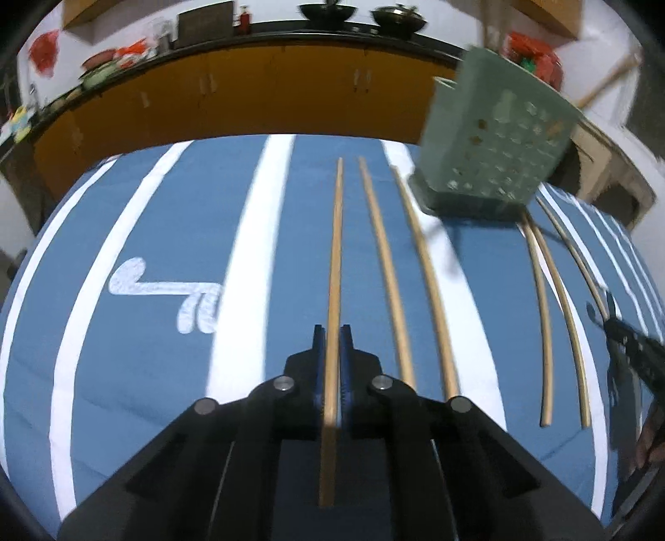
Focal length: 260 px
Locate a wooden chopstick and estimate the distance from the camera (centimeters). Write "n/a" for anything that's not in the picture.
(336, 258), 16 centimetres
How far back from the lens is pixel (291, 197)? No need to be exact.
About 20 centimetres.
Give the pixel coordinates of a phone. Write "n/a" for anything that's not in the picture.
n/a
How far back from the lens is pixel (237, 175)? No need to be exact.
About 22 centimetres.
Guess how far the green perforated utensil holder at (494, 145) is from the lens. No need to be exact. Write "n/a" for anything that's not in the picture.
About 15 centimetres.
